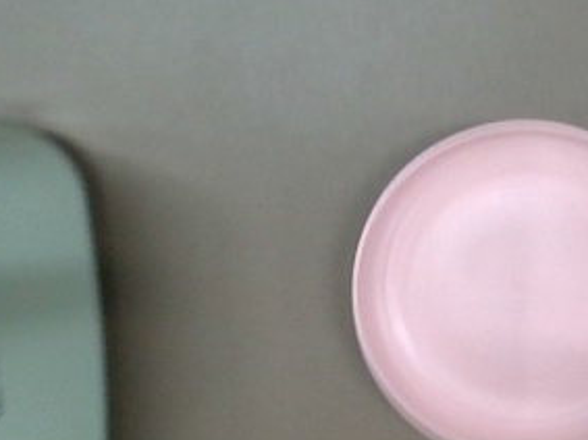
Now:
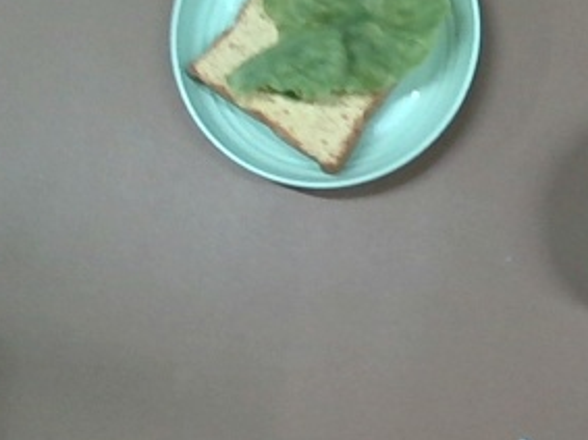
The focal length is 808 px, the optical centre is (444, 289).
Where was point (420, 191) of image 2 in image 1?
out of view
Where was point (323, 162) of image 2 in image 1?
out of view
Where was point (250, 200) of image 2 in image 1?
out of view
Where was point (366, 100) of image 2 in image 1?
out of view
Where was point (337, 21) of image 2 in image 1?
out of view
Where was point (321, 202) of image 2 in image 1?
out of view
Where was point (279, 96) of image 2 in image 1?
out of view
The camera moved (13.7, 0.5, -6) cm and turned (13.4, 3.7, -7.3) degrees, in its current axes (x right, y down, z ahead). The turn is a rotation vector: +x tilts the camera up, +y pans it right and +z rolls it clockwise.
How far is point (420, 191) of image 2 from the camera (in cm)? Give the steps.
Match in image 1: out of view, so can't triangulate
Depth ≈ 52.8 cm
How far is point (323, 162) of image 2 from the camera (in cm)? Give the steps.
Match in image 1: out of view, so can't triangulate
Depth ≈ 50.8 cm
